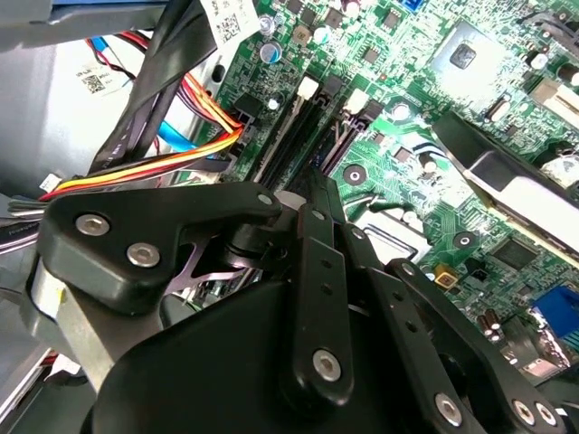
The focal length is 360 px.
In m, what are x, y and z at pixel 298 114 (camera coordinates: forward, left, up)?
(0.162, -0.004, 0.045)

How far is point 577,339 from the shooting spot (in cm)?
19.3

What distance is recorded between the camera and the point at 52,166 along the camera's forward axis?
0.23m

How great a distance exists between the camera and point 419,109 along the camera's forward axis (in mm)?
167

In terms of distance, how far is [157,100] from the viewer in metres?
0.13

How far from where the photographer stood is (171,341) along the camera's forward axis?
2.42 inches

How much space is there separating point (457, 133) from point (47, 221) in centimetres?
12.4

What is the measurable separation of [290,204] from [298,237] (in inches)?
1.27

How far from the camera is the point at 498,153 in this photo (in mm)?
108

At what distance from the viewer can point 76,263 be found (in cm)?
6.7

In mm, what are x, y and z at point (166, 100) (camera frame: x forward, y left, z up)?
(128, 44, 41)

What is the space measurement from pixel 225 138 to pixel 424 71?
0.09m

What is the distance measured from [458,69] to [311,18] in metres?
0.07

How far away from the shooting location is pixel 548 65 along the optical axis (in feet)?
0.50

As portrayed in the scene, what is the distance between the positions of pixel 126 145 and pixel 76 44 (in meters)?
0.10

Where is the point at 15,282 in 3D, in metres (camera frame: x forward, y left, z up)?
(0.179, 0.138, -0.034)

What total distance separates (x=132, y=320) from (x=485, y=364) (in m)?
0.08

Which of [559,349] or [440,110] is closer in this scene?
[440,110]

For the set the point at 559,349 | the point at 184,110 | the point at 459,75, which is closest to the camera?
the point at 459,75

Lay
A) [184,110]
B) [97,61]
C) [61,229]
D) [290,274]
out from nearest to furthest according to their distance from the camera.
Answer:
[61,229]
[290,274]
[97,61]
[184,110]

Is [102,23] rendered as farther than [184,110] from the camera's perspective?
No

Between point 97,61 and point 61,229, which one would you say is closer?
point 61,229

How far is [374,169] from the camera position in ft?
0.61
